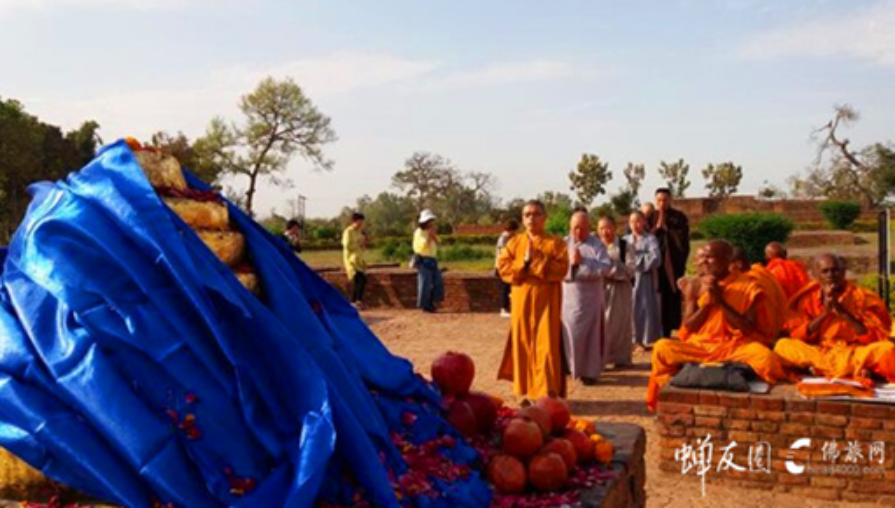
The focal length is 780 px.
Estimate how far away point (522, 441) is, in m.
2.67
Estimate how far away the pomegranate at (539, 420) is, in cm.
284.6
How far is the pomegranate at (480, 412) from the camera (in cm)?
301.4
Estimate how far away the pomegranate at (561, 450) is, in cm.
270.5
